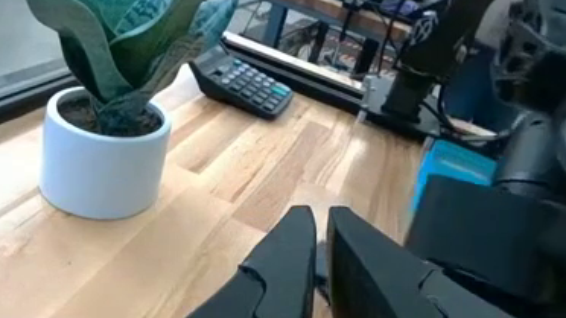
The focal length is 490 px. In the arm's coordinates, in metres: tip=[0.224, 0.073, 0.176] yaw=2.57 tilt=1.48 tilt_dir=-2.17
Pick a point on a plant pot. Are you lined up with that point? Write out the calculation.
Plant pot: pixel (102, 169)
Where the gripper would land if lowered vertically: below the picture
Offset right in the picture ≈ -0.113 m
Offset up in the picture ≈ 0.238 m
Picture right, in the arm's axes = (cos(yaw), sin(yaw)) = (cos(2.57), sin(2.57)) = (-0.841, 0.541)
Picture up, in the arm's axes = (-sin(yaw), cos(yaw)) = (-0.541, -0.841)
Move = offset right × picture right + offset up × picture up = -0.113 × (-0.841, 0.541) + 0.238 × (-0.541, -0.841) = (-0.034, -0.261) m
Goal = tip + move = (0.224, 0.073) + (-0.034, -0.261) = (0.190, -0.188) m
Distance to move = √((-0.034)² + (-0.261)²) = 0.263 m
Lined up (within 0.02 m)? 0.263 ≥ 0.02, so no
